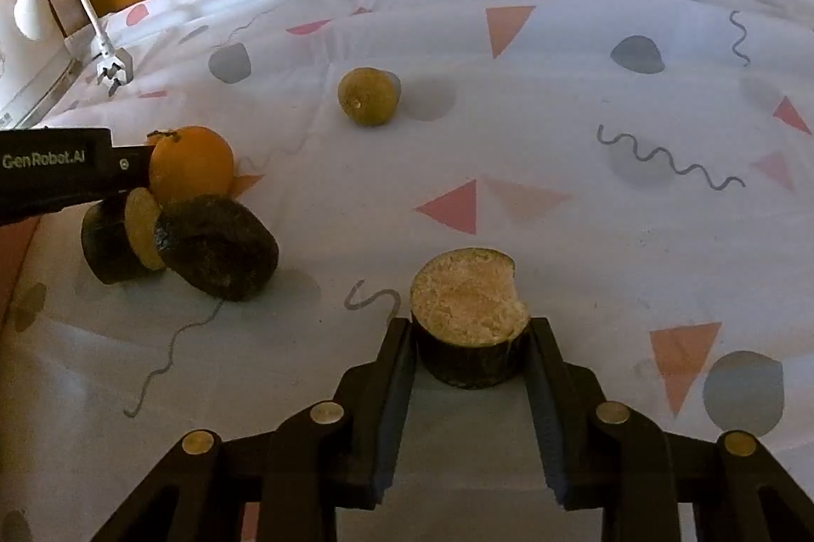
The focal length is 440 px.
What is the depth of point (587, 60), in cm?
20.8
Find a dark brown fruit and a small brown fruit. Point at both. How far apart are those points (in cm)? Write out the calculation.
Dark brown fruit: pixel (208, 239), depth ~ 11.6 cm
Small brown fruit: pixel (369, 92), depth ~ 18.3 cm
Difference across the image ~ 7.1 cm
Depth difference = 18.3 - 11.6 = 6.7 cm
Distance = sqrt(difference across the image**2 + depth difference**2) = sqrt(7.1**2 + 6.7**2) = 9.8 cm
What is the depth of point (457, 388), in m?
0.115
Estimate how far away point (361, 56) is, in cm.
21.5
